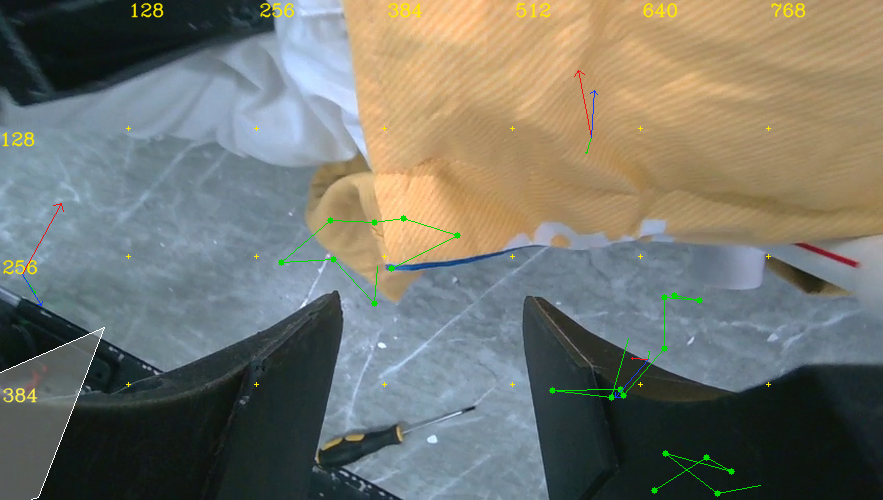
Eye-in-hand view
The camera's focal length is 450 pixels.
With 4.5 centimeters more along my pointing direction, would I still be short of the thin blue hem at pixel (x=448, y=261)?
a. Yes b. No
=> b. No
